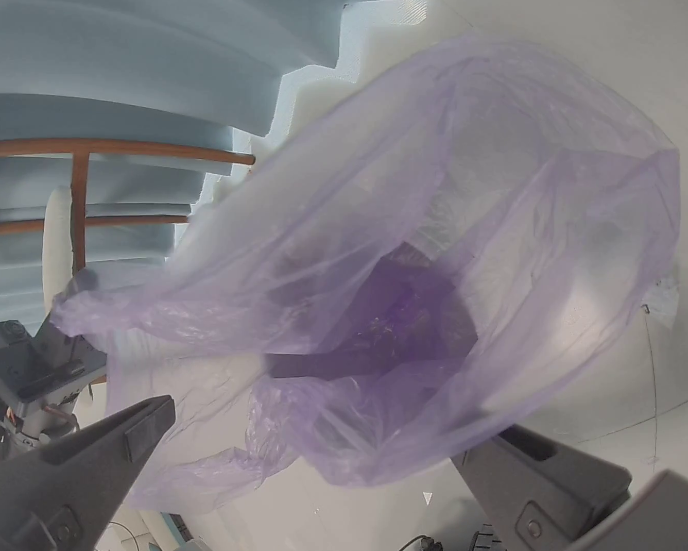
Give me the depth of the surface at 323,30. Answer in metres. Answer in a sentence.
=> The camera is separated from the surface at 323,30 by 0.352 metres.
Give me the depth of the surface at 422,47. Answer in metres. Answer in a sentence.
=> The camera is separated from the surface at 422,47 by 0.344 metres.
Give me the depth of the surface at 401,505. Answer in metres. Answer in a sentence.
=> The camera is separated from the surface at 401,505 by 0.471 metres.
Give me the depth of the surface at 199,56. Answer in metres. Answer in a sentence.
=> The camera is separated from the surface at 199,56 by 0.324 metres.
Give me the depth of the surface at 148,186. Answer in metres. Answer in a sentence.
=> The camera is separated from the surface at 148,186 by 0.566 metres.
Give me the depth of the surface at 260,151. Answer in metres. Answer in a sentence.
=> The camera is separated from the surface at 260,151 by 0.583 metres.
